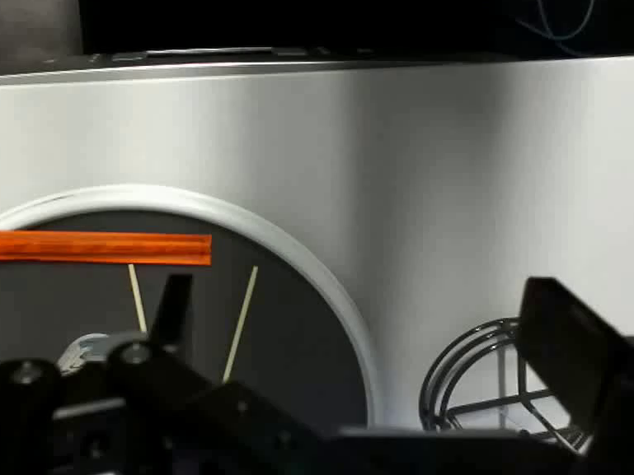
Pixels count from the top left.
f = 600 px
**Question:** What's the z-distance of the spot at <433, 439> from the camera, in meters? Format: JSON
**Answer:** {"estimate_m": 0.10}

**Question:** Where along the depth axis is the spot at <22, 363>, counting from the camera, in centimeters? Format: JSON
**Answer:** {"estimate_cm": 10}

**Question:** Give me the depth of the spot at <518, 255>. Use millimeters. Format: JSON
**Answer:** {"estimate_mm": 565}

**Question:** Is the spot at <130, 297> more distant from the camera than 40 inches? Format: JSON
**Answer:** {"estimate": false}

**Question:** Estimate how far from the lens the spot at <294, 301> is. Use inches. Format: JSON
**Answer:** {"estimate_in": 21}

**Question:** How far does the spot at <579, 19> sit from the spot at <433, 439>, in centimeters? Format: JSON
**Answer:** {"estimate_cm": 157}

